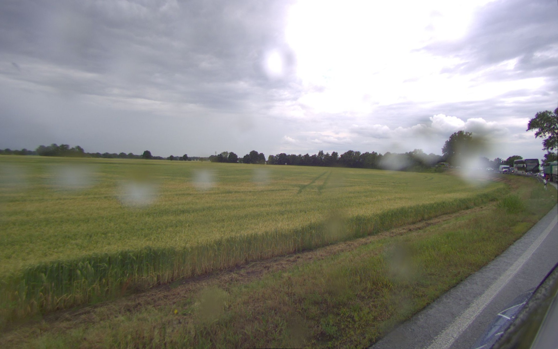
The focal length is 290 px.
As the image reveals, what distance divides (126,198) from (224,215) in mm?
7483

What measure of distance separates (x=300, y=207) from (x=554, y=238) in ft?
27.5

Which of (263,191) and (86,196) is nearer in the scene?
(86,196)

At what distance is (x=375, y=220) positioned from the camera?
411 inches

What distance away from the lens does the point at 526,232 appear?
7.15m

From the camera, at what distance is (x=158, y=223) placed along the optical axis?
8.86 m

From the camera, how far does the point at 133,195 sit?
54.8 feet

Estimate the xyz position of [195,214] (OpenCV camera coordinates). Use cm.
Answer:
(-287, 150, 1041)

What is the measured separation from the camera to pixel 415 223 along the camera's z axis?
488 inches

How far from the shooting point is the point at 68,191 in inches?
680

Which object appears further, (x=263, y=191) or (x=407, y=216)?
(x=263, y=191)

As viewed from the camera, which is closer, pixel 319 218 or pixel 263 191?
pixel 319 218

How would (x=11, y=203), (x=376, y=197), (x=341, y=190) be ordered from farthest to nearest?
(x=341, y=190) → (x=376, y=197) → (x=11, y=203)

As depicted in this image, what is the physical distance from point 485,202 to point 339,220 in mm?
16408

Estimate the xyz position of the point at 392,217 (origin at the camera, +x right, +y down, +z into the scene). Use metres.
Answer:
(4.70, 1.81, 11.58)

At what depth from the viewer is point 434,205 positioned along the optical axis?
48.0 feet

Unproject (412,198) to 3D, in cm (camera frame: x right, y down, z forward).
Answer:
(897, 171, 1881)

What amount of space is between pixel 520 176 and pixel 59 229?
7581 centimetres

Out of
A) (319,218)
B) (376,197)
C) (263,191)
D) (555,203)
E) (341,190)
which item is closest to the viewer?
(319,218)

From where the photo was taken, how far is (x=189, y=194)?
720 inches

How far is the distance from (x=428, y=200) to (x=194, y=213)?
13294 mm

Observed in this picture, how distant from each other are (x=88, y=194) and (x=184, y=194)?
5292 millimetres

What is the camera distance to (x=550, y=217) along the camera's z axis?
9.55m
